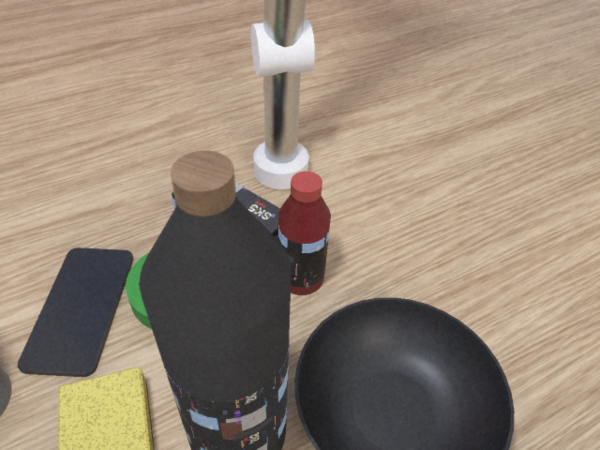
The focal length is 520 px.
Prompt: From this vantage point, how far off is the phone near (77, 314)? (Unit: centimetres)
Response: 54.1 cm

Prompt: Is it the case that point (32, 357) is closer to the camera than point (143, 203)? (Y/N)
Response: Y

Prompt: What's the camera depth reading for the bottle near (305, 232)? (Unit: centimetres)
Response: 50.3 cm

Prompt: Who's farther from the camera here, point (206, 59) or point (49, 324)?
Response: point (206, 59)

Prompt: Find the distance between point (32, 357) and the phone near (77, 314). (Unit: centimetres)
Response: 5.8 cm

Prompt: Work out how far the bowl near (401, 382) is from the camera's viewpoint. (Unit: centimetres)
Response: 50.6 cm

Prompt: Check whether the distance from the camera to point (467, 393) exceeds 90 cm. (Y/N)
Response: N

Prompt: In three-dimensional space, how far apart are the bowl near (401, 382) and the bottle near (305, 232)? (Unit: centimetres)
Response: 17.4 cm

